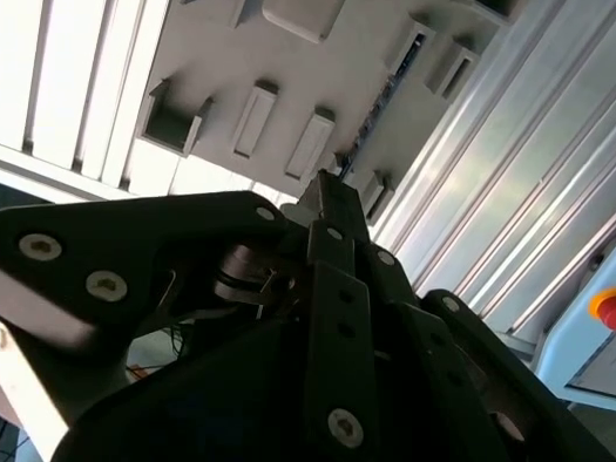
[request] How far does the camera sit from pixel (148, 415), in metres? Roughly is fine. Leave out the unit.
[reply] 0.06
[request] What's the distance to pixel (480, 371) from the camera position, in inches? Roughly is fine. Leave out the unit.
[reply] 4
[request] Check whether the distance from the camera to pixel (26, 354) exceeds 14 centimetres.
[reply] no
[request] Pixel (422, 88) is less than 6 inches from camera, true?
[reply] no
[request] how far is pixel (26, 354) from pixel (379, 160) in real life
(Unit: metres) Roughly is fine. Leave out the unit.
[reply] 0.32
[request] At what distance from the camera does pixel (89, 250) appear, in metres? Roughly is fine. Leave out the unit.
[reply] 0.08
